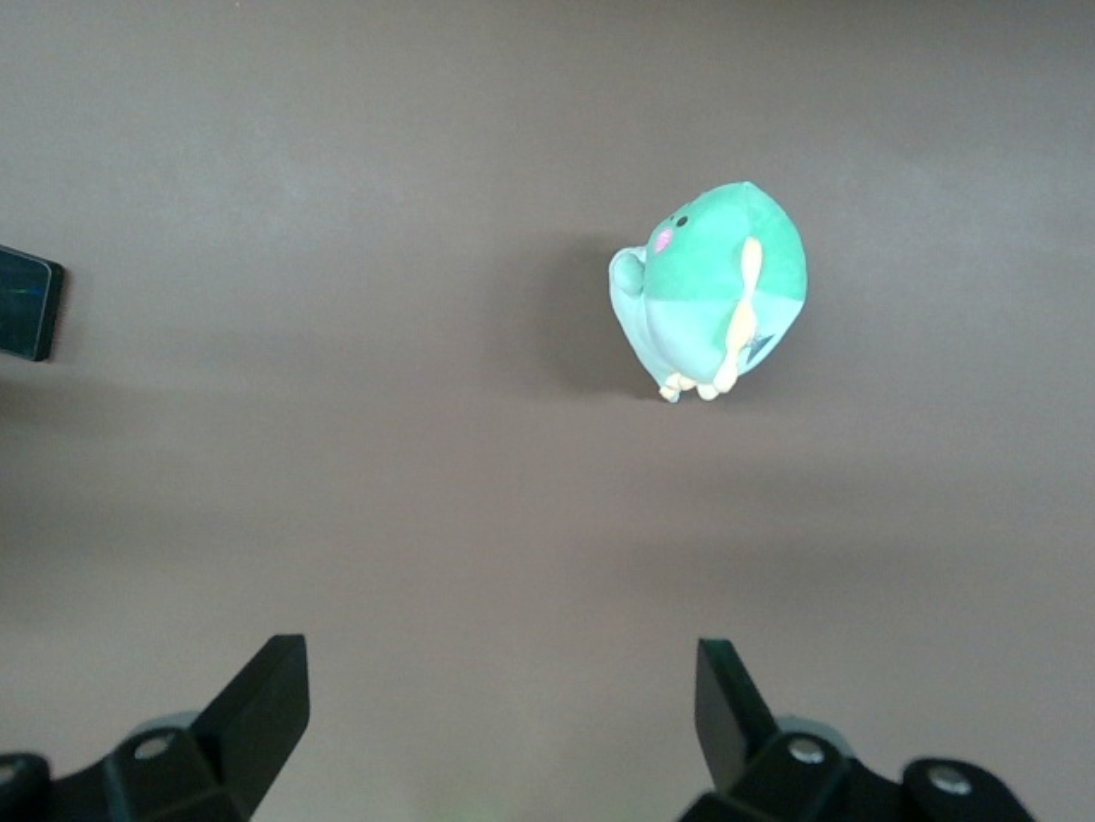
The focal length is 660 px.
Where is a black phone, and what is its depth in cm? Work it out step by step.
Location: (31, 278)
Edge pixels: (31, 256), (31, 360)
Size in pixels = 360 − 256 = 104 px
Physical size ≈ 8.6 cm
Depth = focal length × physical size ÷ size in pixels = 660 × 8.6 ÷ 104 = 54.6 cm
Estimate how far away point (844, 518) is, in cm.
60.4
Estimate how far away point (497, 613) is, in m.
0.606
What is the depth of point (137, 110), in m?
0.536
